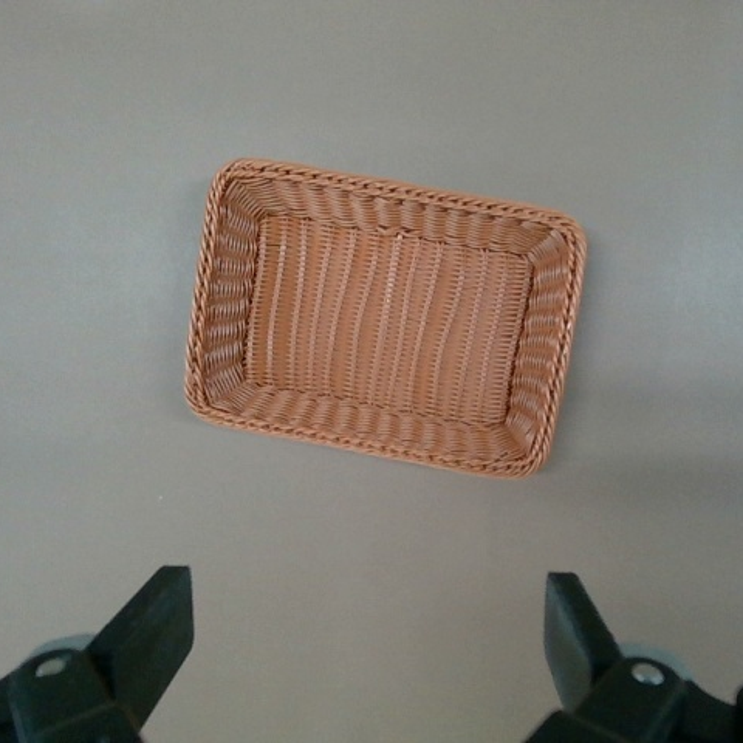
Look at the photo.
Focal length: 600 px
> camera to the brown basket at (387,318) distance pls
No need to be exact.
60 centimeters.
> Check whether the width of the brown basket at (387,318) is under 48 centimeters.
Yes.
